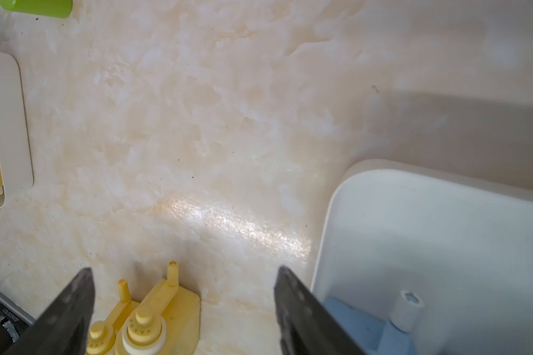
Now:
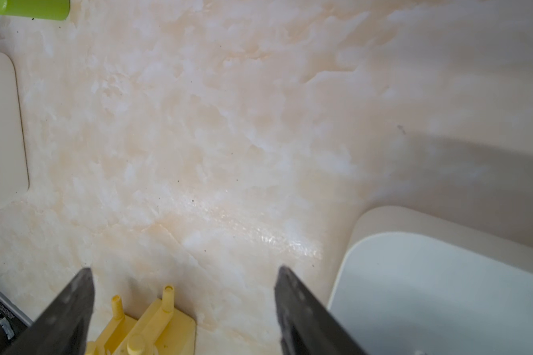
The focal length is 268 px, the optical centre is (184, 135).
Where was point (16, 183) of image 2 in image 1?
[21, 179]
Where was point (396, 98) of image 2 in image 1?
[368, 61]
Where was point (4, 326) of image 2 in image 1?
[9, 329]
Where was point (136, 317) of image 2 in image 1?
[141, 300]
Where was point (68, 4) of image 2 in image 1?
[71, 2]
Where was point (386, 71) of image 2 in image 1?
[358, 38]
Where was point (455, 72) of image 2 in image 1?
[416, 33]
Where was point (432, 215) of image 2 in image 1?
[407, 163]
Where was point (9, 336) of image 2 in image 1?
[14, 339]
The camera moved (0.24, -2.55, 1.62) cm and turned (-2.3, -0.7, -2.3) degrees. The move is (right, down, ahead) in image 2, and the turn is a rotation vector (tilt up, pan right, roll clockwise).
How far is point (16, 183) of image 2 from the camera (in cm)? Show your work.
In image 1: (21, 179)
Lens distortion: small
Corrected for the turn = (21, 179) rotated by (2.3, 0.7, 2.3) degrees = (25, 161)
Disparity in y = 161 - 183 = -22 px
Pixels from centre = 161 - 135 = 26 px
Depth = (focal length · move down - pixels from centre · move ahead) / disparity = (268 · (-2.55) - 26 · 1.62) / (-22) = (-683.4 - 42.12) / (-22) = -725.52 / (-22) = 33.0 cm
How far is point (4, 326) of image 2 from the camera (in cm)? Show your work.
In image 1: (9, 329)
Lens distortion: small, but non-square pixels can throw off triangulation
Depth by eye ≈ 46.6 cm
